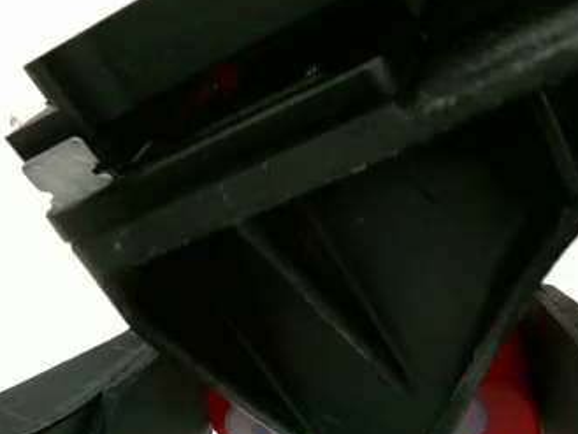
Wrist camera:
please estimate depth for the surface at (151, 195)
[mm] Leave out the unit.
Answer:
82
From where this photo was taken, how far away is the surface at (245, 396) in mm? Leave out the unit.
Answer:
108
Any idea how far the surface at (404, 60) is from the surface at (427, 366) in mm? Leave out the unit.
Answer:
52
